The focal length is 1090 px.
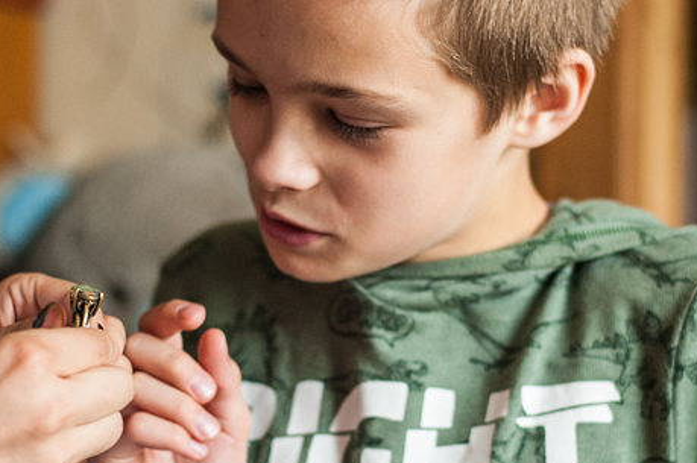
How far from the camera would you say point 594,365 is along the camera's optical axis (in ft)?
2.44

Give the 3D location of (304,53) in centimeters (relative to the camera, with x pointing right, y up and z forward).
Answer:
(-3, 11, 69)

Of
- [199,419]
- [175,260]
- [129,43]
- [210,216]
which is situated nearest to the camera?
[199,419]

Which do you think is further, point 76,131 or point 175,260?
point 76,131

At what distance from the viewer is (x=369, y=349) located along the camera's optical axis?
0.80 meters

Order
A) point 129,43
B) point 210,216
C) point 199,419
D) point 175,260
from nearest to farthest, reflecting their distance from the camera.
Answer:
point 199,419 → point 175,260 → point 210,216 → point 129,43

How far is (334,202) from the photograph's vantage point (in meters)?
0.73

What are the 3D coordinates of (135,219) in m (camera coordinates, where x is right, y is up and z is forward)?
(-0.32, 0.02, 1.66)

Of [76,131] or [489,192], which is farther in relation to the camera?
[76,131]

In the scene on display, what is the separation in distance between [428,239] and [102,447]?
289mm

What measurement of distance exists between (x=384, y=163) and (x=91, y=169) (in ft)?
3.86

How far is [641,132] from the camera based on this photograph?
1.38 metres

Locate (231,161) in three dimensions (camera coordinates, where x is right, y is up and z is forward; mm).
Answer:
(-185, 109, 1728)

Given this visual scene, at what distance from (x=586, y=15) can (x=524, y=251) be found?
0.18m

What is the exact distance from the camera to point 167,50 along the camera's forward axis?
204cm

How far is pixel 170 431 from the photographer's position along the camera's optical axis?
2.26ft

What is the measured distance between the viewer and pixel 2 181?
1.81 m

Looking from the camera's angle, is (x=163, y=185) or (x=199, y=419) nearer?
(x=199, y=419)

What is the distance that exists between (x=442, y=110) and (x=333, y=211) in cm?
10

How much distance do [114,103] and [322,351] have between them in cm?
138

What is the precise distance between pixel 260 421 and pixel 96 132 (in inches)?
55.4

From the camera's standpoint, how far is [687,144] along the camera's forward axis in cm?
180

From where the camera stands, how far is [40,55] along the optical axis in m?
2.17
